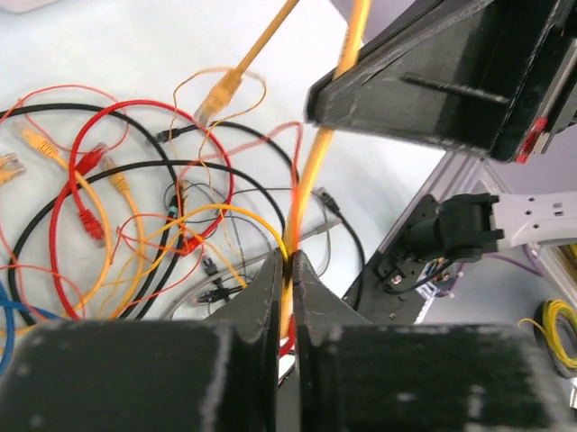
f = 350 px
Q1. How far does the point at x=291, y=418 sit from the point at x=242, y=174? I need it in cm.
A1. 30.0 centimetres

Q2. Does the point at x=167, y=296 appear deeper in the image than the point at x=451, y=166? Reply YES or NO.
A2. NO

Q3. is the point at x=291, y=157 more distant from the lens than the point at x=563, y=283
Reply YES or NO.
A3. NO

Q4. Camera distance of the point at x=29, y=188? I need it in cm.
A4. 34.9 centimetres

